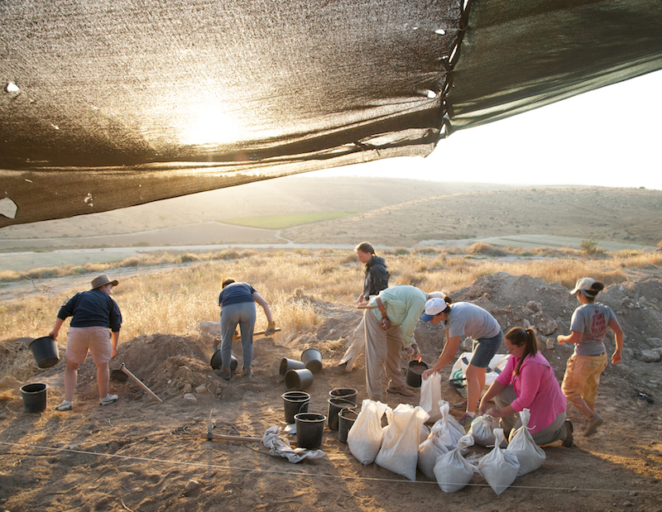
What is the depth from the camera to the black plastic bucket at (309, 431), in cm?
395.3
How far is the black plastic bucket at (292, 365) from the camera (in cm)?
620.7
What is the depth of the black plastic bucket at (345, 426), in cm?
420.7
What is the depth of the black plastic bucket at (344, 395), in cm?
526.2
